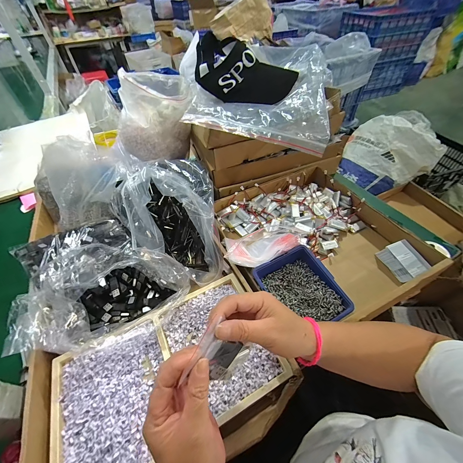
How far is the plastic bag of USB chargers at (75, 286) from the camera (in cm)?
37.8
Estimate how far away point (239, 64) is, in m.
0.446
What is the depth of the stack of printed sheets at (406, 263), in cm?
44.7
